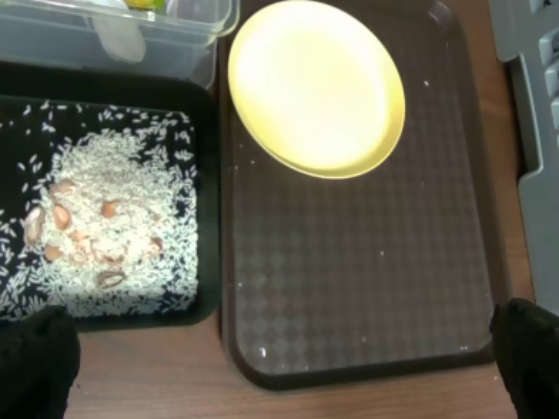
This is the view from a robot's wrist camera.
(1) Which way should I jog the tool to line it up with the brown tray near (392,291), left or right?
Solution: Right.
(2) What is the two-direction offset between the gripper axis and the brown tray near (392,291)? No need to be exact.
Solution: 10 centimeters right and 22 centimeters down.
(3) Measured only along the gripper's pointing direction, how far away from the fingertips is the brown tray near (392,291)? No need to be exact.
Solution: 26 centimeters.
